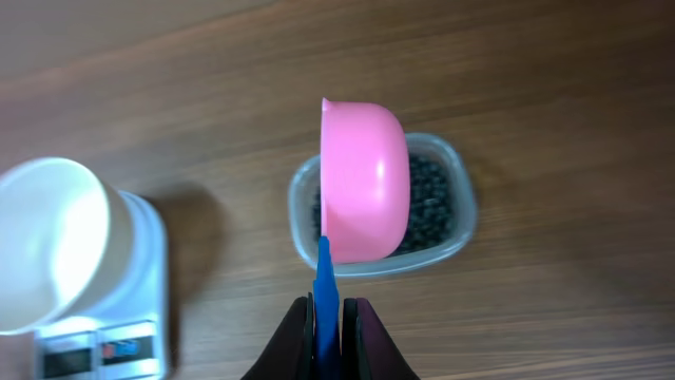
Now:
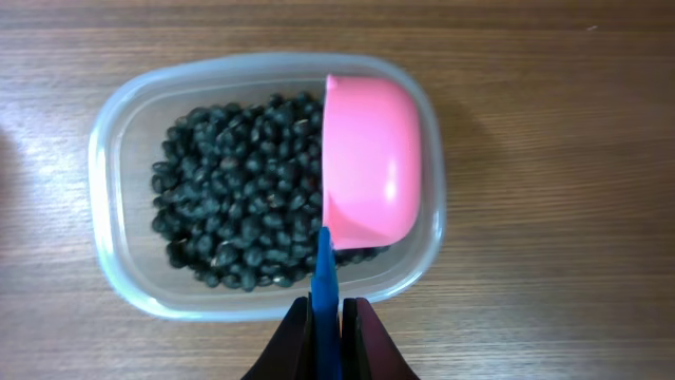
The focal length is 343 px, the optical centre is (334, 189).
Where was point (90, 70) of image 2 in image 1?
[267, 170]
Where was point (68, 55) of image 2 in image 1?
[256, 164]
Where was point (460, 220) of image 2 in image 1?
[498, 227]
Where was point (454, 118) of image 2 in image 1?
[479, 165]
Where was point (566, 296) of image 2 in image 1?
[595, 273]
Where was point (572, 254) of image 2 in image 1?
[590, 242]
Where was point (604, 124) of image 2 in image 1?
[586, 153]
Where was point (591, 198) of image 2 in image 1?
[592, 202]
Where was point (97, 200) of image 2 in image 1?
[293, 217]
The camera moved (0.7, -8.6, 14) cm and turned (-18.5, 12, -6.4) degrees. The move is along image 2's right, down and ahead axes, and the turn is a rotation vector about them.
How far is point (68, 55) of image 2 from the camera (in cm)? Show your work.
In image 1: (256, 164)
Lens distortion: small
Without the rotation = (256, 164) rotated by (18.5, -12, 6.4) degrees = (175, 24)
Disparity in x = 175 - 68 = 107 px
Pixels from centre = 175 - 334 = -159 px
Depth = (focal length × move right - pixels from centre × move ahead) / disparity = (343 × 0.7 - (-159) × 14) / 107 = (240.1 - (-2226)) / 107 = 2466.1 / 107 = 23.0 cm
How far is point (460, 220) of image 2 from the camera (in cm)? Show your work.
In image 1: (498, 227)
Lens distortion: small
Without the rotation = (498, 227) rotated by (18.5, -12, 6.4) degrees = (419, 129)
Disparity in y = 129 - 220 = -91 px
Pixels from centre = 129 - 189 = -60 px
Depth = (focal length × move down - pixels from centre × move ahead) / disparity = (343 × (-8.6) - (-60) × 14) / (-91) = (-2949.8 - (-840)) / (-91) = -2109.8 / (-91) = 23.2 cm
